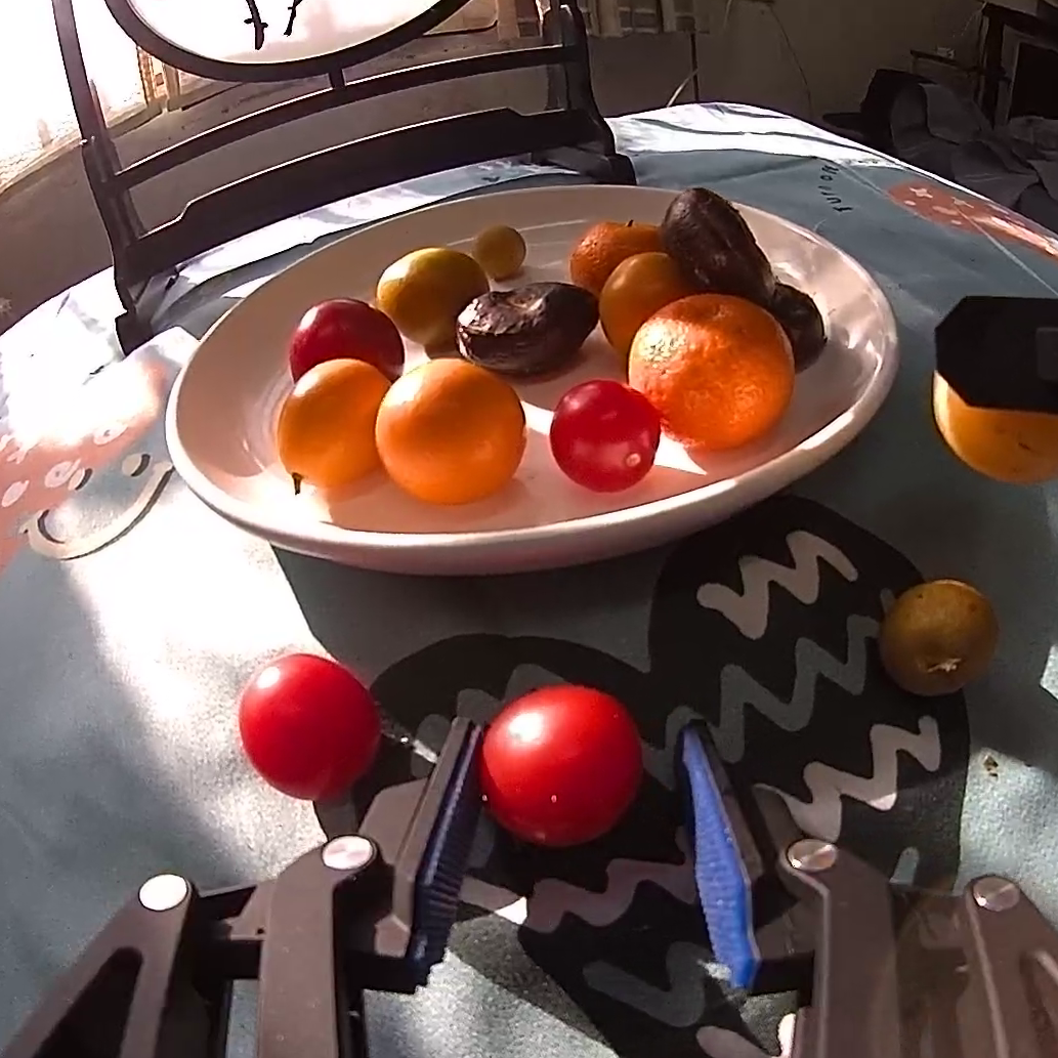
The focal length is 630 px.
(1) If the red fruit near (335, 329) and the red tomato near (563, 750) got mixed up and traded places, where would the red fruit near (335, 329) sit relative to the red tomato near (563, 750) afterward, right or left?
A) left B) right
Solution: B
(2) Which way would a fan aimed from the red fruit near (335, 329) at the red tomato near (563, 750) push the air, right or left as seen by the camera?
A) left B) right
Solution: B
